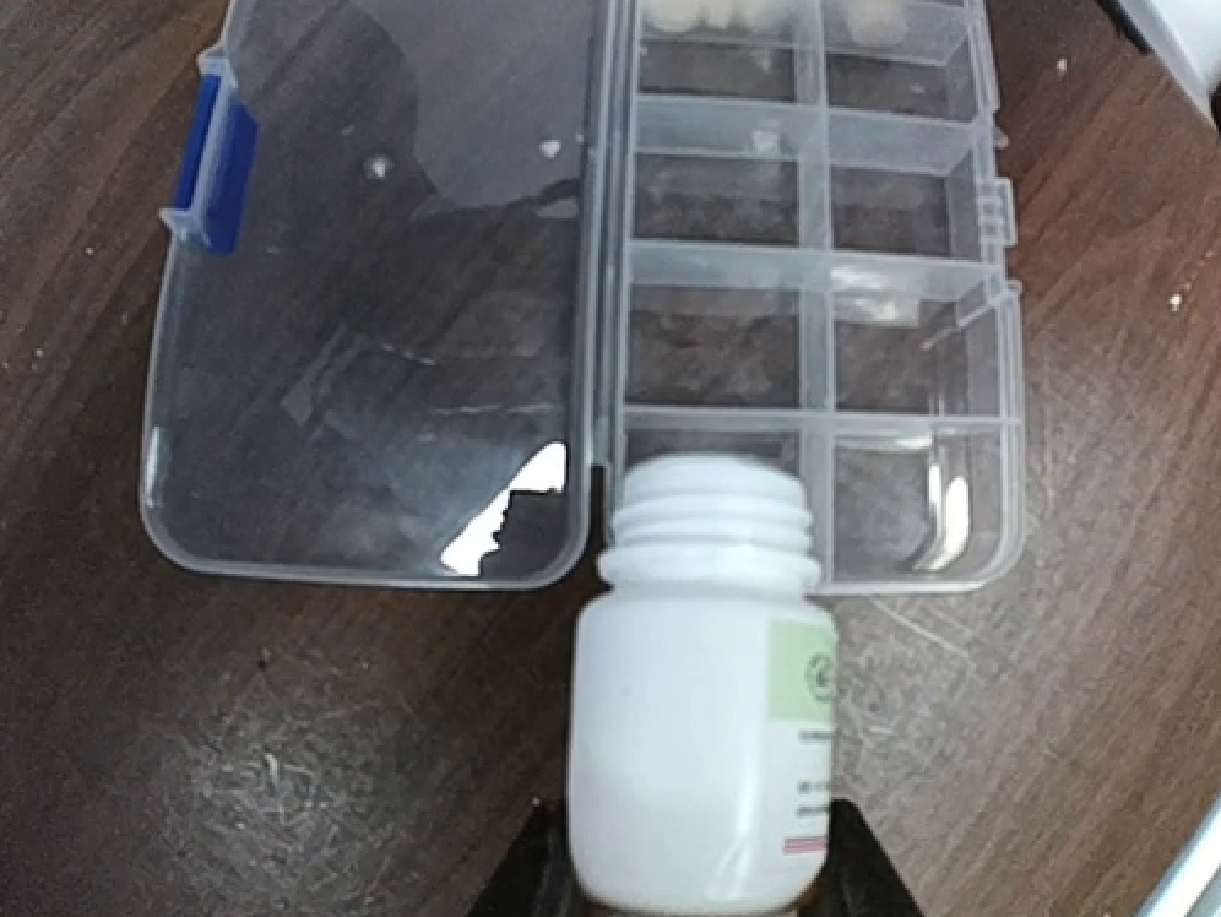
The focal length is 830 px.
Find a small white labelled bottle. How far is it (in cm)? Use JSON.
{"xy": [699, 768], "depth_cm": 7.3}
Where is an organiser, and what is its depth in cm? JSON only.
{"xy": [543, 207], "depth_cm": 14.1}
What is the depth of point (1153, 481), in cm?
14.3
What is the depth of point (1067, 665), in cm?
13.7
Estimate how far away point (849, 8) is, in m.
0.139
